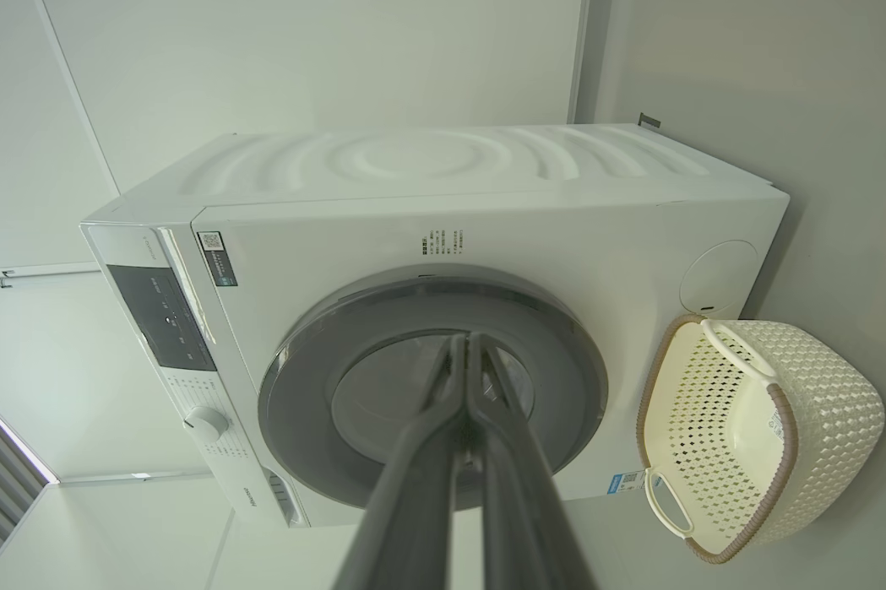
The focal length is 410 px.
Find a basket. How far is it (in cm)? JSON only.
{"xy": [760, 411], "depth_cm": 55.7}
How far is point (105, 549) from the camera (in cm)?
119.4
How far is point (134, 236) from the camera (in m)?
0.383
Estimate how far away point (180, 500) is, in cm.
132.9
